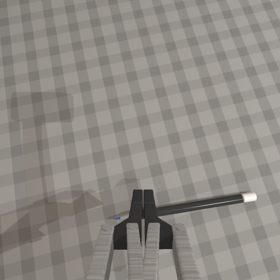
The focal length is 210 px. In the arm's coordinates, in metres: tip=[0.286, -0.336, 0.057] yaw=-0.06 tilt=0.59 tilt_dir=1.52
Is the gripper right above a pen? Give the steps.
Pen: pixel (201, 204)
Spot straight below the gripper: (143, 194)
Offset right in the picture ≈ 0.049 m
Offset up in the picture ≈ -0.008 m
Picture right, in the arm's axes = (cos(yaw), sin(yaw)) = (cos(-0.06), sin(-0.06)) = (0.998, -0.060)
Picture up, in the arm's axes = (-sin(yaw), cos(yaw)) = (0.060, 0.998)
Move = offset right × picture right + offset up × picture up = 0.049 × (0.998, -0.060) + (-0.008) × (0.060, 0.998) = (0.048, -0.011) m
Target = tip + move = (0.286, -0.336) + (0.048, -0.011) = (0.334, -0.347) m
Length of the move = √(0.048² + (-0.011)²) = 0.049 m
Lined up (within 0.02 m)? 0.049 ≥ 0.02, so no
